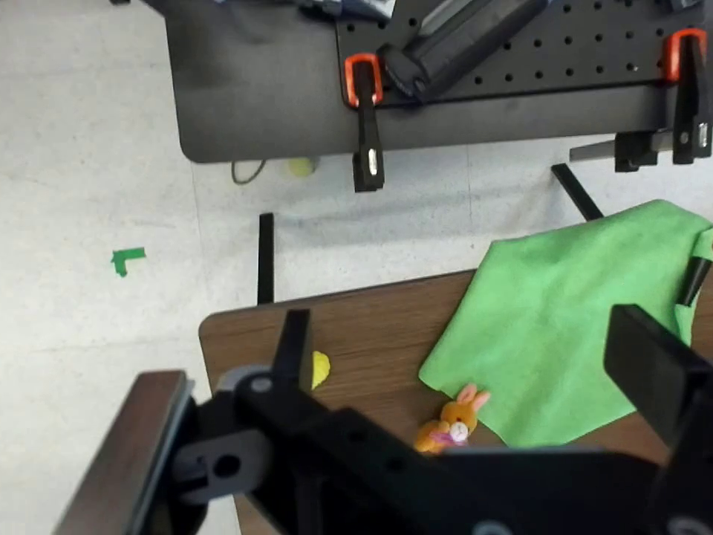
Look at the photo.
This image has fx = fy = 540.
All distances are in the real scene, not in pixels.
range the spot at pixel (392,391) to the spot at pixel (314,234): 0.8 m
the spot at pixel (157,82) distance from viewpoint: 1.2 m
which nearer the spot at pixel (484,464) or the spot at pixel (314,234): the spot at pixel (484,464)
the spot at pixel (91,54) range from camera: 1.2 m
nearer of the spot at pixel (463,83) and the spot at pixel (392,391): the spot at pixel (463,83)
